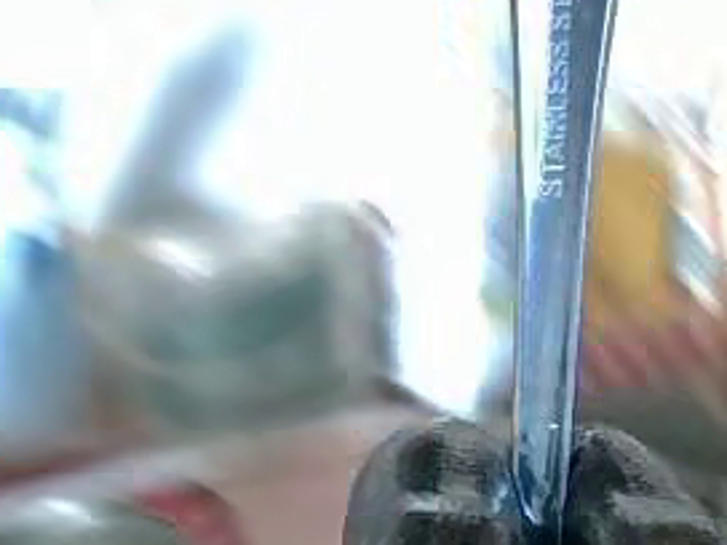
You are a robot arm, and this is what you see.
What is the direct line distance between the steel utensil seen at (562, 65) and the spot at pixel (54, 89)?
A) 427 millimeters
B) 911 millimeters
A

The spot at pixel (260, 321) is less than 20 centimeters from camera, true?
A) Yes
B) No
B

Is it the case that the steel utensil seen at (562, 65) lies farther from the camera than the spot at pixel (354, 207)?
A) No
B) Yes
A

